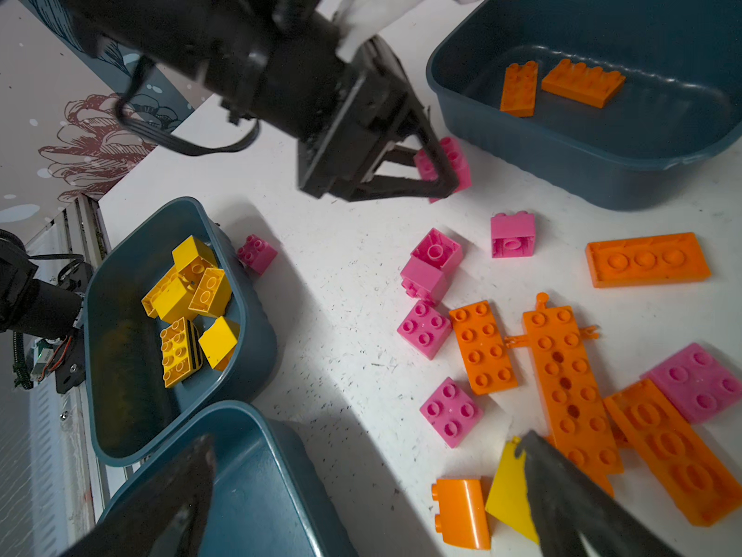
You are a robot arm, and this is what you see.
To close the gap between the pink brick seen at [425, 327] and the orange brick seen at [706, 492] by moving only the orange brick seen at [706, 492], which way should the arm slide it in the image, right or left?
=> left
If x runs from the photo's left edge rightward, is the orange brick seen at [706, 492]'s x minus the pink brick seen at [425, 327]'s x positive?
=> yes
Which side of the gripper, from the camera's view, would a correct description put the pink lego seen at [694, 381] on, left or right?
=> right
